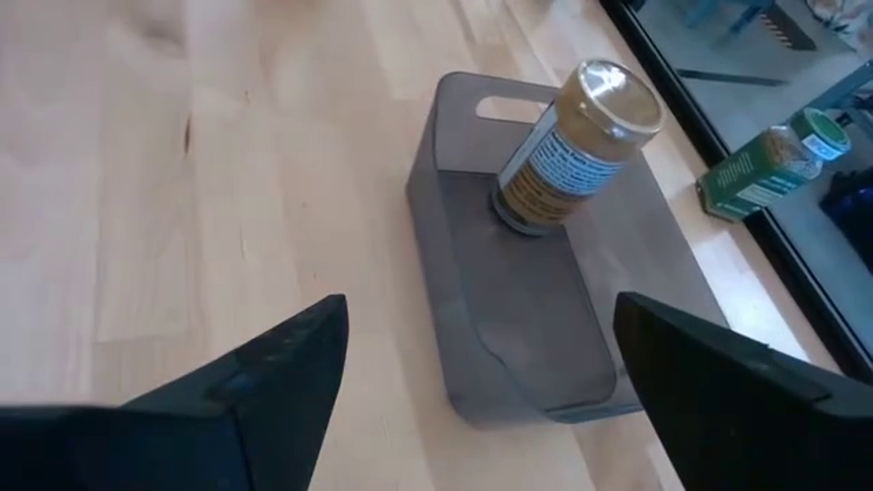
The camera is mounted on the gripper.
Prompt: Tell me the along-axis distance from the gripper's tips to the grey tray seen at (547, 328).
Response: approximately 160 mm

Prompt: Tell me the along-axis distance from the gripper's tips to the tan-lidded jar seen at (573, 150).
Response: approximately 158 mm

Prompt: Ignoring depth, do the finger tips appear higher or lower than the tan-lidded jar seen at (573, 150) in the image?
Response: lower

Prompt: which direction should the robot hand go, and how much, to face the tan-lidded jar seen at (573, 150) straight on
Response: 67 mm to the right, 18 mm up

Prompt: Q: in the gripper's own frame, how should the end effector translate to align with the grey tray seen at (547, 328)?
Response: 63 mm to the right, 98 mm down

